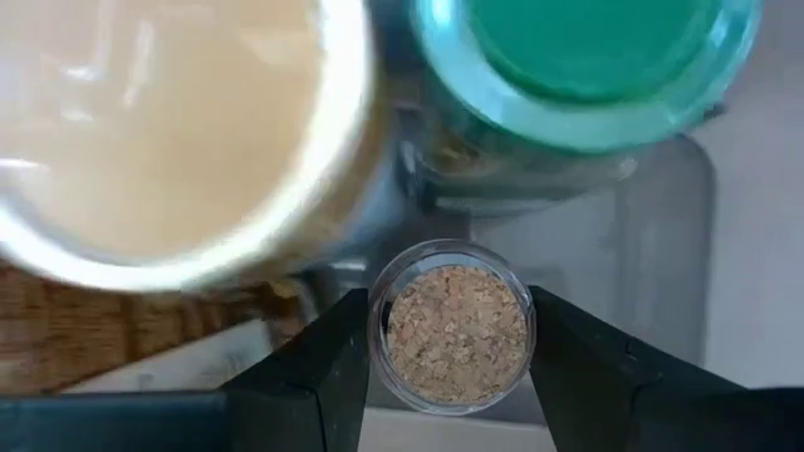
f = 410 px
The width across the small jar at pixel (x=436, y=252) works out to 35 mm.
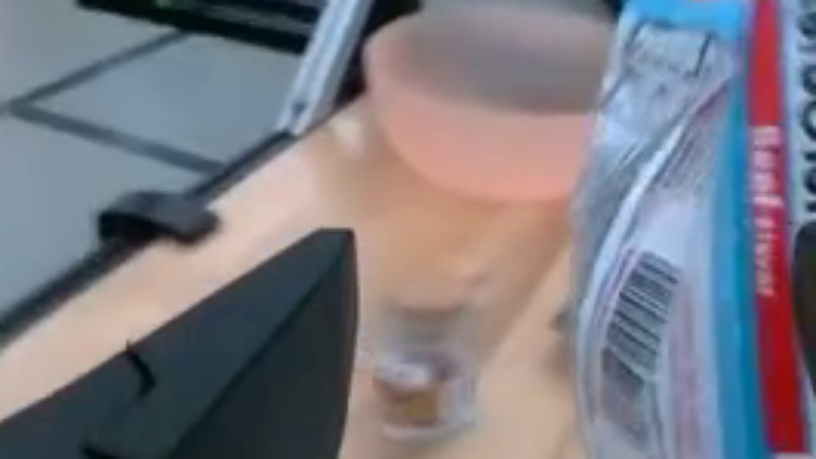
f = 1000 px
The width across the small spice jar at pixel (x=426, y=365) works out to 38 mm.
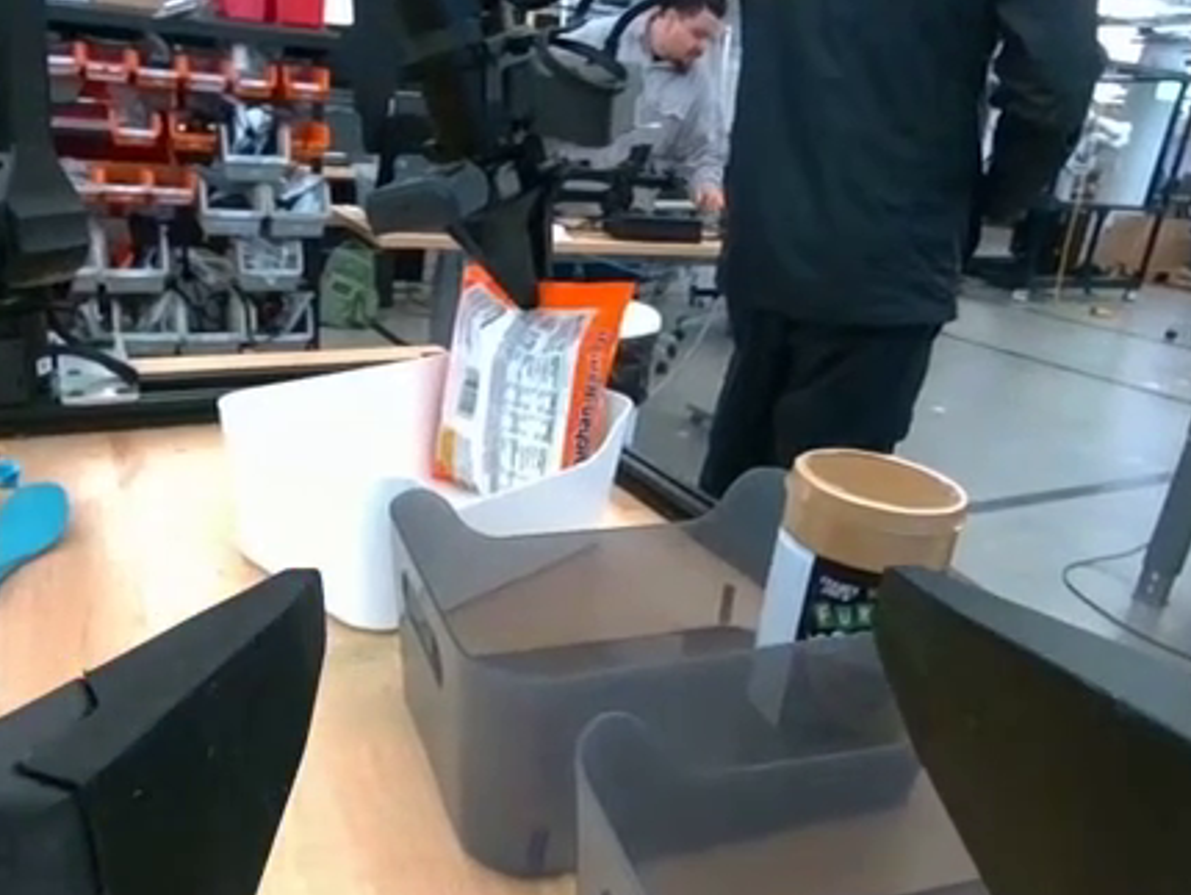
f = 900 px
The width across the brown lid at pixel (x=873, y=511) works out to 55 mm.
